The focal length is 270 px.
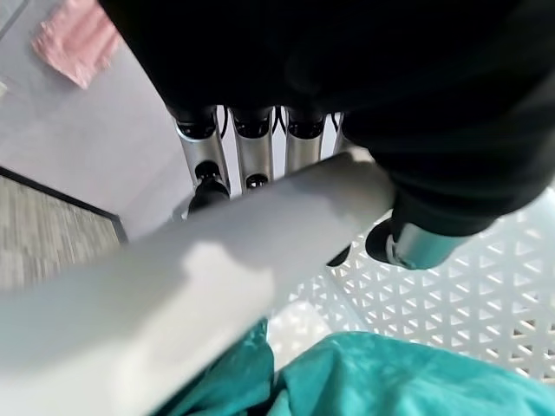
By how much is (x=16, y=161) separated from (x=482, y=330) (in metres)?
1.85

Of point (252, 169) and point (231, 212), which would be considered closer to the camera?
point (231, 212)

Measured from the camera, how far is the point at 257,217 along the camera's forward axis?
3.01 inches

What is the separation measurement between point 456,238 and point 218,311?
0.07 metres

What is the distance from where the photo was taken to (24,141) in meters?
1.28

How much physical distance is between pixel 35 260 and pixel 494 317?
145.8 centimetres

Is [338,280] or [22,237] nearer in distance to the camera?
[338,280]

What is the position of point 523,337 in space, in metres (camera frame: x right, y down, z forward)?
(0.155, 0.073, 0.175)

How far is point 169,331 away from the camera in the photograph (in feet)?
0.20

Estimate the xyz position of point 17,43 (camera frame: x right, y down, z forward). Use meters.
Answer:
(-1.057, -0.721, 1.054)

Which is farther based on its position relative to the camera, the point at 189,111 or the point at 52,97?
the point at 52,97

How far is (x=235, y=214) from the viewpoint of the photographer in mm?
75

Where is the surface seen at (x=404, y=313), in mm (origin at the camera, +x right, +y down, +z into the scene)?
(100, 73, 224)

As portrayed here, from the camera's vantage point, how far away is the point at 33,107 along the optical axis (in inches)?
48.05

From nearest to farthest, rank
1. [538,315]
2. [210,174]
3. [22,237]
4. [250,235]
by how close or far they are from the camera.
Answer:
[250,235], [210,174], [538,315], [22,237]

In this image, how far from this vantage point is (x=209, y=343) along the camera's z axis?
0.218 ft

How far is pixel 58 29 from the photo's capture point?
1.05m

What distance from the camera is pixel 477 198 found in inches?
2.24

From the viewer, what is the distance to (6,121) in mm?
1192

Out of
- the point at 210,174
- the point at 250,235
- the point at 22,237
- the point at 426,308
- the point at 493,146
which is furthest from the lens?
the point at 22,237

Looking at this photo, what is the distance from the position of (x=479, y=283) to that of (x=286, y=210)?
0.592 ft

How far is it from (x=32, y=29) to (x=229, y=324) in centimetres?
155.4

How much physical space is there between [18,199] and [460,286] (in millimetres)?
1732
